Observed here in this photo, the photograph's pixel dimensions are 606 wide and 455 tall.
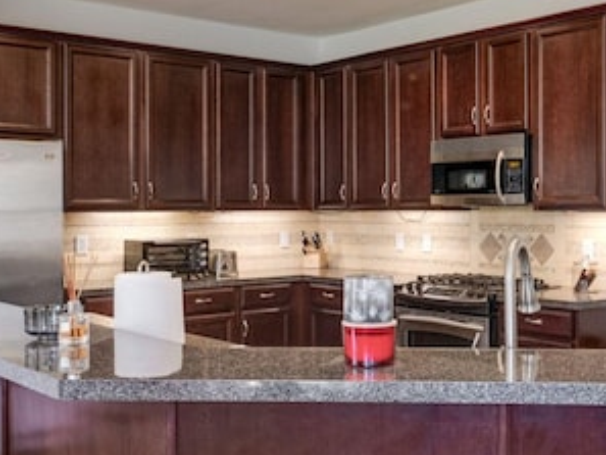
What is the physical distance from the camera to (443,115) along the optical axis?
5262 millimetres

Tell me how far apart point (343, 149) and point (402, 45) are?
2.62 feet

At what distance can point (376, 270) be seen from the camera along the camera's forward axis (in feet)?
20.6

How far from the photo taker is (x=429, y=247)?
19.1 feet

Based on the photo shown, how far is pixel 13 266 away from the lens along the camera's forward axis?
15.5 feet

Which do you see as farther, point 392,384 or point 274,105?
point 274,105

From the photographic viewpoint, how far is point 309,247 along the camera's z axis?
259 inches

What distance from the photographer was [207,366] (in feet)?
6.19

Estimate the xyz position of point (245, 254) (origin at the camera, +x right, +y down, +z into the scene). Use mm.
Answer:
(-398, 186, 6410)

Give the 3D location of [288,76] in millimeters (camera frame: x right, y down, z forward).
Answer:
(-96, -1055, 6263)

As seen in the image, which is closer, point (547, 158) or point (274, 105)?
point (547, 158)

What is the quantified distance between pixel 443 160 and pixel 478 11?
989mm

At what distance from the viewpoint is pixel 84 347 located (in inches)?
85.5

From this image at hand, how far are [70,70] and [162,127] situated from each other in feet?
2.17

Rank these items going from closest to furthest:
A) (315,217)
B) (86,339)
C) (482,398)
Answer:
(482,398), (86,339), (315,217)

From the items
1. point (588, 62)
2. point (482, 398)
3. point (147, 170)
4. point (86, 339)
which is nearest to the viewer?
point (482, 398)

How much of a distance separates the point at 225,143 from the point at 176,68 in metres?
0.58

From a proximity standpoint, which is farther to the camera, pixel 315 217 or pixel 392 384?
pixel 315 217

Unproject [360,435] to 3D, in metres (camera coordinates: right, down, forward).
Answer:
(0.12, 0.42, 1.82)

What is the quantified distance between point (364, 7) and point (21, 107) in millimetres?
2135

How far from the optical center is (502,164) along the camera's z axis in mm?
4794

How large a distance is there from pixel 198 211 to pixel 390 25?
5.94 feet

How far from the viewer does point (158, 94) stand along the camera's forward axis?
5.66m
